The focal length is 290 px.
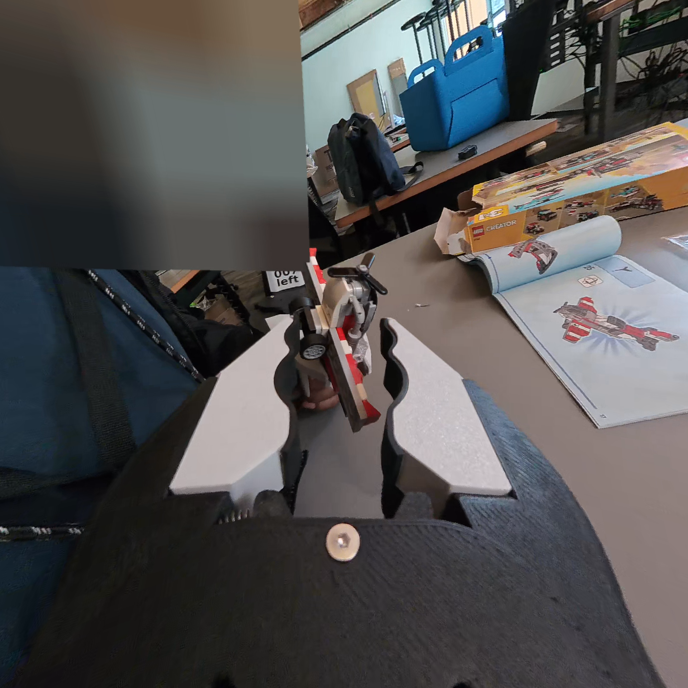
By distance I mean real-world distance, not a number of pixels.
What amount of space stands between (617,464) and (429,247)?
438 mm

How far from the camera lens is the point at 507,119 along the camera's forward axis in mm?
1204

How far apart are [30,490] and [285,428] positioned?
144 millimetres

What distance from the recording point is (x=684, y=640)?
0.12 m

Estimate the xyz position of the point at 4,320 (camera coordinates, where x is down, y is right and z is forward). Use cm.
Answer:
(-1.2, -18.0, 15.3)

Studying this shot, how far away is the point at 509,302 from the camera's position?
326mm

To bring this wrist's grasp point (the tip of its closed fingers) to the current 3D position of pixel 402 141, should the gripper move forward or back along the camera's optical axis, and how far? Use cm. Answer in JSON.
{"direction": "forward", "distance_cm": 210.0}

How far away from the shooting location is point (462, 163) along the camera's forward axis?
0.95 m

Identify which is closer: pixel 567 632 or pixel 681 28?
pixel 567 632

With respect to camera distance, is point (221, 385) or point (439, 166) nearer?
point (221, 385)

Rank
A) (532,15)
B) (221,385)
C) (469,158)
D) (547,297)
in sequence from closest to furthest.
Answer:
(221,385) < (547,297) < (469,158) < (532,15)

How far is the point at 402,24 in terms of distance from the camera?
476.0cm

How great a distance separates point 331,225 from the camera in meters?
1.43

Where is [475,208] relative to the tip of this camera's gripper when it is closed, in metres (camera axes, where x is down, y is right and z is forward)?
(-0.252, 0.259, 0.412)

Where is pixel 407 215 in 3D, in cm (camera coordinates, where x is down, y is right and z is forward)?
(-49.6, 24.5, 111.8)

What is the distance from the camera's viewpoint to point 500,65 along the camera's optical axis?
3.597ft

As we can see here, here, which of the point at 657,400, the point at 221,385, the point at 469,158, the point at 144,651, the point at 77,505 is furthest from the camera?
the point at 469,158

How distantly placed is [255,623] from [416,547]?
27 mm

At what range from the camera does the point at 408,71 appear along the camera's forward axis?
4963 mm

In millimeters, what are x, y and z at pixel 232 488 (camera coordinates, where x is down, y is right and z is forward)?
(31, -24, 62)

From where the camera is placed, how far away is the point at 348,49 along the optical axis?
16.000ft

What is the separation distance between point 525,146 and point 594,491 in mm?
1216

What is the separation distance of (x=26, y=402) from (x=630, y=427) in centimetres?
35.5

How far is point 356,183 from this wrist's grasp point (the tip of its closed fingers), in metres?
1.02

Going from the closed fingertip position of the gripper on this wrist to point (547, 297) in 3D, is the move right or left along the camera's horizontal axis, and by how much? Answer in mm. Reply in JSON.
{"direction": "right", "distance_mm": 219}

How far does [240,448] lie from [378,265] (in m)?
0.54

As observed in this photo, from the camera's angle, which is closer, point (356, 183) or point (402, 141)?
point (356, 183)
